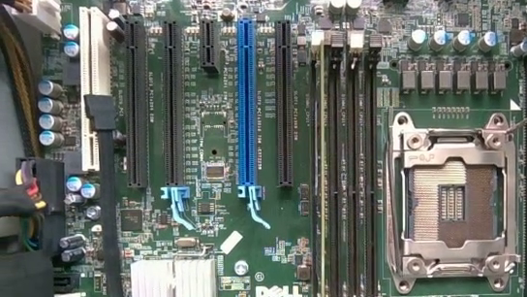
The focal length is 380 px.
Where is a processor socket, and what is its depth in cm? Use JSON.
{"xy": [450, 181], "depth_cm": 21.8}
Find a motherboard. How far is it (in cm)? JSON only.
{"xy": [320, 153], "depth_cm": 21.5}
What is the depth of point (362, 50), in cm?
20.9
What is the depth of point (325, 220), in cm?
21.6
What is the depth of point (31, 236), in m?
0.186
